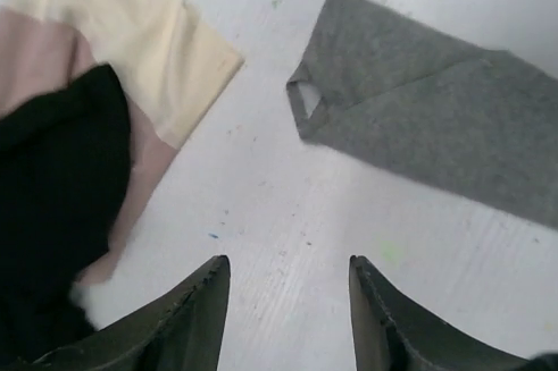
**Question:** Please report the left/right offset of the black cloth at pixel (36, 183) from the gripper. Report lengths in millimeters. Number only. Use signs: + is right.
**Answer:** -161

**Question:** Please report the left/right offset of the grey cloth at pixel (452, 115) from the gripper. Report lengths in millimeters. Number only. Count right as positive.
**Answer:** 92

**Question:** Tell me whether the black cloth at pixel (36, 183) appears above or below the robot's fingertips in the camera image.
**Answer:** above

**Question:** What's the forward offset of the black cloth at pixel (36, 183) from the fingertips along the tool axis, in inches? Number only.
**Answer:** 4.0

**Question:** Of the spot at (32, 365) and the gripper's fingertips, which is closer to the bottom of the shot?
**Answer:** the spot at (32, 365)

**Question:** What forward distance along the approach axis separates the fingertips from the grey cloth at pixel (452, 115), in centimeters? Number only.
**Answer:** 13.0

